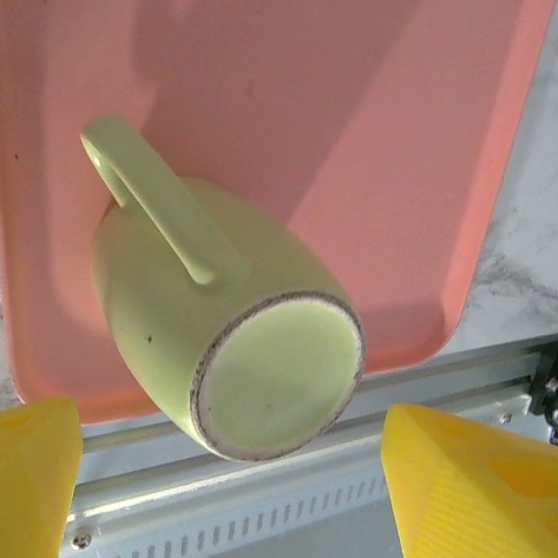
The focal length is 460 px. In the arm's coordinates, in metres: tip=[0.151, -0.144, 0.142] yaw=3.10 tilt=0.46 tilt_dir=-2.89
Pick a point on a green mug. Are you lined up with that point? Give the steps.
Green mug: pixel (236, 329)
Going straight down, the gripper lands at: (178, 346)
Offset right in the picture: about 0.014 m
Offset up in the picture: about 0.007 m
Picture right, in the arm's axes = (cos(yaw), sin(yaw)) = (cos(3.10), sin(3.10)) = (-0.999, 0.042)
Picture up, in the arm's axes = (-sin(yaw), cos(yaw)) = (-0.042, -0.999)
Move = offset right * picture right + offset up * picture up = 0.014 * (-0.999, 0.042) + 0.007 * (-0.042, -0.999) = (-0.014, -0.006) m
New position = tip + move = (0.151, -0.144) + (-0.014, -0.006) = (0.137, -0.150) m
Length of the move = sqrt((-0.014)^2 + (-0.006)^2) = 0.015 m
Lined up (within 0.02 m)? 0.015 < 0.02, so yes
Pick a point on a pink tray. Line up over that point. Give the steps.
Pink tray: pixel (362, 118)
Going straight down, the gripper lands at: (178, 346)
Offset right in the picture: about 0.130 m
Offset up in the picture: about 0.052 m
Picture right, in the arm's axes = (cos(yaw), sin(yaw)) = (cos(3.10), sin(3.10)) = (-0.999, 0.042)
Picture up, in the arm's axes = (-sin(yaw), cos(yaw)) = (-0.042, -0.999)
Move = offset right * picture right + offset up * picture up = 0.130 * (-0.999, 0.042) + 0.052 * (-0.042, -0.999) = (-0.132, -0.046) m
New position = tip + move = (0.151, -0.144) + (-0.132, -0.046) = (0.019, -0.190) m
Length of the move = sqrt((-0.132)^2 + (-0.046)^2) = 0.140 m
Lined up before the move (within 0.02 m)? 0.140 >= 0.02, so no
